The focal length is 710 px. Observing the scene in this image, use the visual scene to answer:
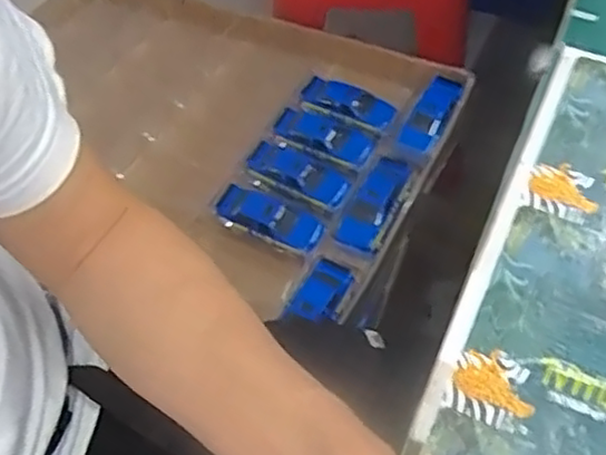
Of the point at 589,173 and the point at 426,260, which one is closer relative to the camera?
the point at 589,173

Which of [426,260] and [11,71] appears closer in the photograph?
[11,71]

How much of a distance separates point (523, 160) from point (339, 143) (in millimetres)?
455

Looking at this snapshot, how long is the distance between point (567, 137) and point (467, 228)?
0.79 m

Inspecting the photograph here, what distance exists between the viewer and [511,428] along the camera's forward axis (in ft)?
1.21

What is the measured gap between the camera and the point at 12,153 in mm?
351

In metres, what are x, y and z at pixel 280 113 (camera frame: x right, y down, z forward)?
(-0.030, -0.149, 0.932)

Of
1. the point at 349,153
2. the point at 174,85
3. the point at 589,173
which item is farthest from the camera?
the point at 174,85

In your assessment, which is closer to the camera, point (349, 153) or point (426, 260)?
point (349, 153)

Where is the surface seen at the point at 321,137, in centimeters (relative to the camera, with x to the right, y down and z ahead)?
(2.4, -11.4, 90.7)

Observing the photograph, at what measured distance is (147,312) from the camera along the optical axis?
0.39m

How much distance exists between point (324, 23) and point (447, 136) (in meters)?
0.29

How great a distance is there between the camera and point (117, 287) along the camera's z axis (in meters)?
0.40

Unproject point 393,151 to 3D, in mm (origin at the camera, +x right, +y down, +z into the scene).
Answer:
(113, -95, 884)

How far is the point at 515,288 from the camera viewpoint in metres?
0.41

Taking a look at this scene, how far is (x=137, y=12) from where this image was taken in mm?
1142

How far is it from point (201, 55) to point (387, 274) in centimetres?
41.8

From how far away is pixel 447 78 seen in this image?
941mm

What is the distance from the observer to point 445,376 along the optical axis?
0.39 metres

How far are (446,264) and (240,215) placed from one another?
0.51 metres

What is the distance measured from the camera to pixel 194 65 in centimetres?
102.0

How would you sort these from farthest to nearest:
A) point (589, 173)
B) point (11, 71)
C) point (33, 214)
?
1. point (589, 173)
2. point (33, 214)
3. point (11, 71)

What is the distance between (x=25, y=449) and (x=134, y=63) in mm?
734
